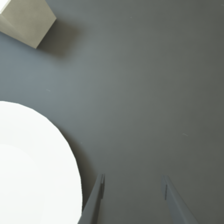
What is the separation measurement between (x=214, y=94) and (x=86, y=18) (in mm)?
198

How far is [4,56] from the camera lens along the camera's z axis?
11.77 inches

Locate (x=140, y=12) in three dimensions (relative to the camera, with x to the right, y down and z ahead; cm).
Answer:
(3.9, -13.5, 27.9)

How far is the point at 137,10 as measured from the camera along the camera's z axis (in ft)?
0.92

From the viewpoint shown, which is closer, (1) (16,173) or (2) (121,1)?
(1) (16,173)

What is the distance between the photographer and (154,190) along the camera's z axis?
22.1 cm

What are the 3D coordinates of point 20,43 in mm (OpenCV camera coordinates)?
(-127, -97, 300)

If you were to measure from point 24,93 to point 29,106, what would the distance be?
0.067ft

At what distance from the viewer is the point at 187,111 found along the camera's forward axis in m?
0.23

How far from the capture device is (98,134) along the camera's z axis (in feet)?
0.81

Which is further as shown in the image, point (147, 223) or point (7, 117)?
point (7, 117)

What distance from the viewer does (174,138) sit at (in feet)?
0.76

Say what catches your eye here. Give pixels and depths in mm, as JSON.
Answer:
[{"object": "plate", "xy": [24, 168], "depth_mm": 249}]

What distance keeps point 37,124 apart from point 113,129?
3.46 inches

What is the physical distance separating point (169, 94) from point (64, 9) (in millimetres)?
195

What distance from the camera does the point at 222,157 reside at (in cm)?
21.7

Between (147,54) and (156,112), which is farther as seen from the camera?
(147,54)

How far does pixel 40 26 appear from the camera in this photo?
0.922 feet
